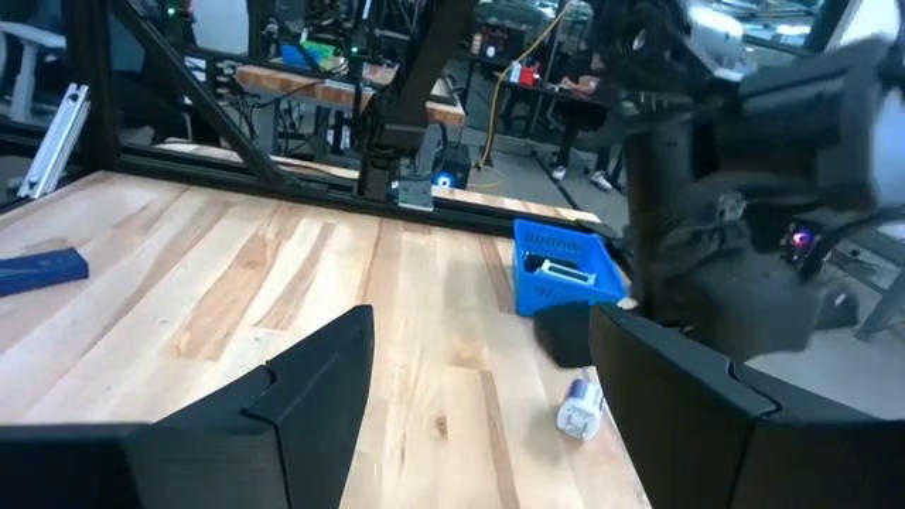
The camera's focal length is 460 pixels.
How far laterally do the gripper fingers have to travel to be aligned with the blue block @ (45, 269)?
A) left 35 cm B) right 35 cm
A
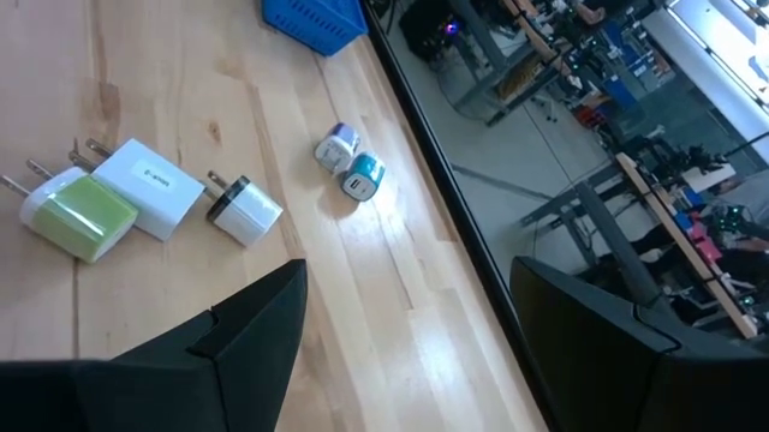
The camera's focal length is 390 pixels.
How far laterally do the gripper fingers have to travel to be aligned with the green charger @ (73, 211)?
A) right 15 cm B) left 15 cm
B
